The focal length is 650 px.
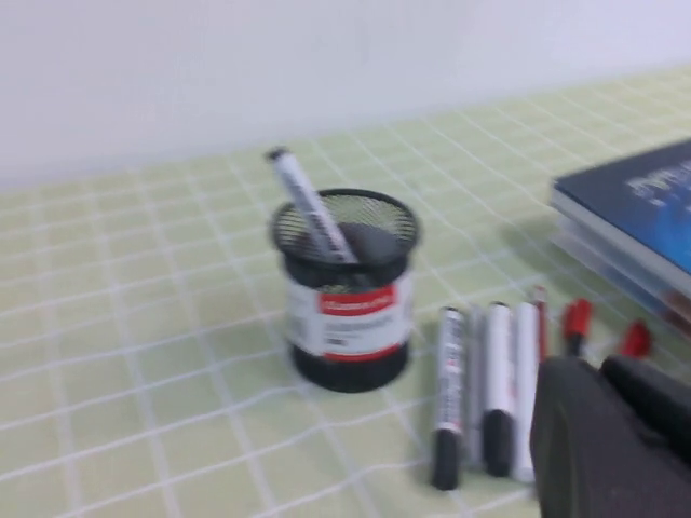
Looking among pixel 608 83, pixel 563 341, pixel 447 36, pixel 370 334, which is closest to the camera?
pixel 370 334

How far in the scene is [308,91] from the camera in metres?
0.716

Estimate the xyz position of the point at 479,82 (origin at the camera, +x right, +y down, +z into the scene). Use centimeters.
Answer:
(17.0, -22.4, 79.3)

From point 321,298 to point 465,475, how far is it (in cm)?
12.6

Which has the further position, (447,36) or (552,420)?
(447,36)

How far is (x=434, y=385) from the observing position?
1.377 feet

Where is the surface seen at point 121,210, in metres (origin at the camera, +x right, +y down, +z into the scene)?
(-0.201, -0.053, 0.606)

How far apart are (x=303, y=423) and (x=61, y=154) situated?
0.419m

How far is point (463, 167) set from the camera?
2.168ft

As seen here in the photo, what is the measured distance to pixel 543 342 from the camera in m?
0.439

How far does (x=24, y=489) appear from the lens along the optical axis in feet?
1.192

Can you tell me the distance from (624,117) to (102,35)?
0.566 metres

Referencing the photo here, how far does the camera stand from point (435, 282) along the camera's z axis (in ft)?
1.669

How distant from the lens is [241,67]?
0.675m

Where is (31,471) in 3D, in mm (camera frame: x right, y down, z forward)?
(-174, 115, 373)

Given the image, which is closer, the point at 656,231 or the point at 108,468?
the point at 108,468

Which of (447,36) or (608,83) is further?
(608,83)

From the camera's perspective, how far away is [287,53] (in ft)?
2.248

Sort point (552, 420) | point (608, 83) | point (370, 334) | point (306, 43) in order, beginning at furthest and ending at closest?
1. point (608, 83)
2. point (306, 43)
3. point (370, 334)
4. point (552, 420)

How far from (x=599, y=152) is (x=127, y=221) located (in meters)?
0.476

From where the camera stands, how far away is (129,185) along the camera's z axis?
646 millimetres

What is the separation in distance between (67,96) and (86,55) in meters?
0.044

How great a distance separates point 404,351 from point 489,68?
49.0cm
